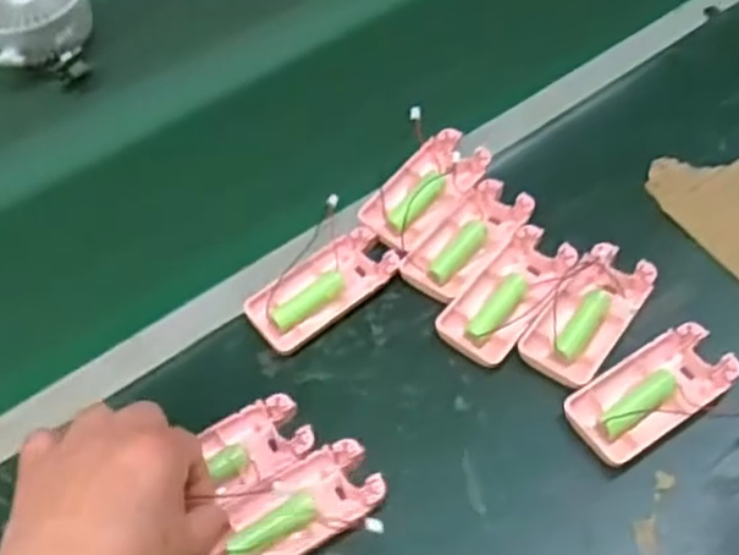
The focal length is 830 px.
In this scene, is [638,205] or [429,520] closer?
[429,520]

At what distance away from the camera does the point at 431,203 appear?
54.3 cm

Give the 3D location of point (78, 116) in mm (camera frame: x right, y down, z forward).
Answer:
(-236, -130, 683)

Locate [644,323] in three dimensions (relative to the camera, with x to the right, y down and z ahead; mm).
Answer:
(163, 27, 487)

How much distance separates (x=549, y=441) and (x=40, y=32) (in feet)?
1.742

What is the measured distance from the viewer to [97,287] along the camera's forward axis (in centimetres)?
58.2

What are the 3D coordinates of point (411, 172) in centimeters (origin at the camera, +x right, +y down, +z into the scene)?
(2.8, -7.0, 55.6)

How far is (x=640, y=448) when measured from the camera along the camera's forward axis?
1.430 feet

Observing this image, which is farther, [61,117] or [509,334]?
[61,117]

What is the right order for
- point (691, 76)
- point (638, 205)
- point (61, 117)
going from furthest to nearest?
point (61, 117), point (691, 76), point (638, 205)

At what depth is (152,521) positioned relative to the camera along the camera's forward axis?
1.156 feet

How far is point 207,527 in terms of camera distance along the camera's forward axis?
1.344 ft

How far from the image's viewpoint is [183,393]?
487 mm

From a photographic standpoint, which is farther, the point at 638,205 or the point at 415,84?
the point at 415,84

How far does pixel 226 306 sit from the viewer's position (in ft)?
1.732

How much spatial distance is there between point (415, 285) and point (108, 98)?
33.8cm

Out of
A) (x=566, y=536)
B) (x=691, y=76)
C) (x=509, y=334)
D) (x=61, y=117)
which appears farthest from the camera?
(x=61, y=117)

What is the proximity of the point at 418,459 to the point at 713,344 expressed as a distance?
7.35 inches

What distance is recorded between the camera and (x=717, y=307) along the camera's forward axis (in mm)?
490

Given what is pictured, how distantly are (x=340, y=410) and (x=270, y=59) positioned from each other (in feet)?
1.147

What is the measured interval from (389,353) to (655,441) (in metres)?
0.158

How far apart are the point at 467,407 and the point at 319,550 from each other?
0.369 feet

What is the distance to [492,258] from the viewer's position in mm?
516
